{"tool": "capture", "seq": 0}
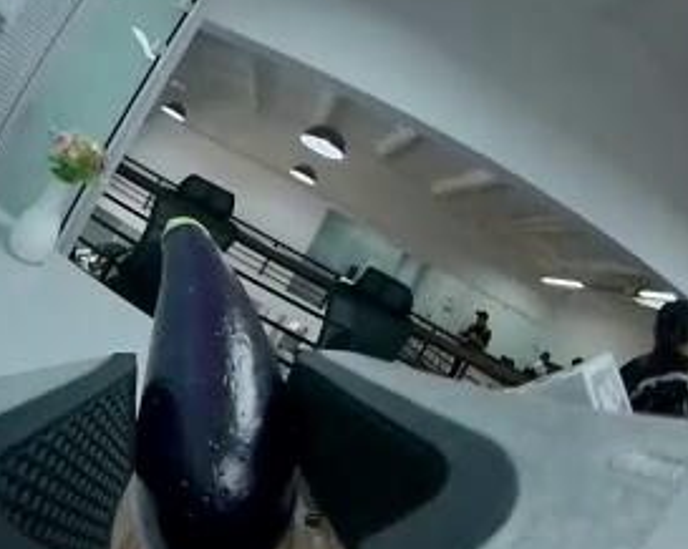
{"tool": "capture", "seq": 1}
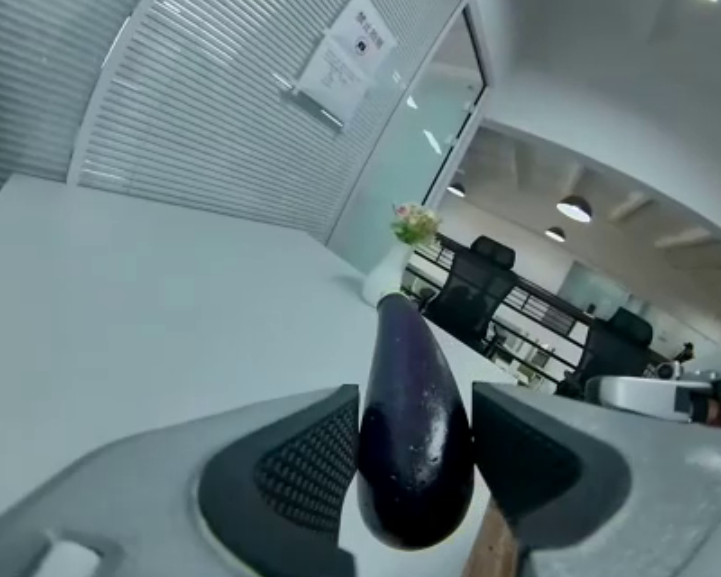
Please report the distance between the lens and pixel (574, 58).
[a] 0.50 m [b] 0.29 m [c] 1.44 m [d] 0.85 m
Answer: c
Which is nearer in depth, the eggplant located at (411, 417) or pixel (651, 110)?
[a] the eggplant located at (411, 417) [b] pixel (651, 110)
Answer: a
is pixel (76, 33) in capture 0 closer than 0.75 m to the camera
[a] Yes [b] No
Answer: b
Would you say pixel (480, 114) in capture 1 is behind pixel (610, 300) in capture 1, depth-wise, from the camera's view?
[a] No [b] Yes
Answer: a
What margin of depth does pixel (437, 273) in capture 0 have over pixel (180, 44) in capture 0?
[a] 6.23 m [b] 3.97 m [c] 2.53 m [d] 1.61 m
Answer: b
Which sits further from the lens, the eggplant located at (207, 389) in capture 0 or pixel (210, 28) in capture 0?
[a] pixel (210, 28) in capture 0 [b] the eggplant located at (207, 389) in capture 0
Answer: a
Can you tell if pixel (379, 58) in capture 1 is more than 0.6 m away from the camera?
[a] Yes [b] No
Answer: a
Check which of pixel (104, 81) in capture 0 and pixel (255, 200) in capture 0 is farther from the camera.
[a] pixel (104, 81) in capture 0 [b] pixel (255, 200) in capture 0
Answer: b
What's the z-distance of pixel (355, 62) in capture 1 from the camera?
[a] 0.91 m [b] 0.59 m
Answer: a
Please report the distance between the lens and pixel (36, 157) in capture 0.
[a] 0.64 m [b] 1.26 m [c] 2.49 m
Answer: b
